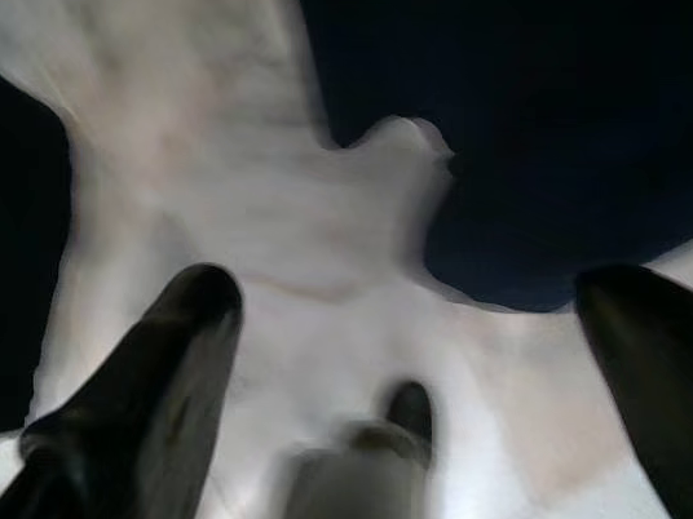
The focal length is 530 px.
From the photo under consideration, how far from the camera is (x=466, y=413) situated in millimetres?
609

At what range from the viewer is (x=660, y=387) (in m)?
0.079

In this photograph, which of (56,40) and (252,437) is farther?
(56,40)

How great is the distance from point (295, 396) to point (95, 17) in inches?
26.14

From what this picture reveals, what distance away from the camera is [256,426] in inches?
24.87

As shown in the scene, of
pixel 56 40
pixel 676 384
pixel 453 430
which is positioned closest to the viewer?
pixel 676 384

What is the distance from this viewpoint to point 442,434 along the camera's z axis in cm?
61.0

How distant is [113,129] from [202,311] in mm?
785

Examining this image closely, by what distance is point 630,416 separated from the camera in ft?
0.292

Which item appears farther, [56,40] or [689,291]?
[56,40]

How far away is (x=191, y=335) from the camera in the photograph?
0.073 m

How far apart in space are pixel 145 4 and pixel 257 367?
591 millimetres

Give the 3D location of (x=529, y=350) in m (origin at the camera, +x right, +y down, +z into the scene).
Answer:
(0.210, 0.104, 0.607)

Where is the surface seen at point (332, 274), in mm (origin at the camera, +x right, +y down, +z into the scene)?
(-17, 17, 635)

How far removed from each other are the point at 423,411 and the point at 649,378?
0.530 metres

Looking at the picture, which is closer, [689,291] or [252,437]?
[689,291]

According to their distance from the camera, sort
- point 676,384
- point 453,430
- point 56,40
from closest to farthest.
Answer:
point 676,384 → point 453,430 → point 56,40

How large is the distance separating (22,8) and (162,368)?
3.208ft

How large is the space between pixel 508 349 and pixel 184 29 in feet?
2.146

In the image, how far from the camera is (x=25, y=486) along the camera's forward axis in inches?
2.27

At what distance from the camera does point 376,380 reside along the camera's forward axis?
24.48 inches

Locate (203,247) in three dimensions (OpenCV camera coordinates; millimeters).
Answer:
(-185, -17, 669)

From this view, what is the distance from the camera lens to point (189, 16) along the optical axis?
2.557ft
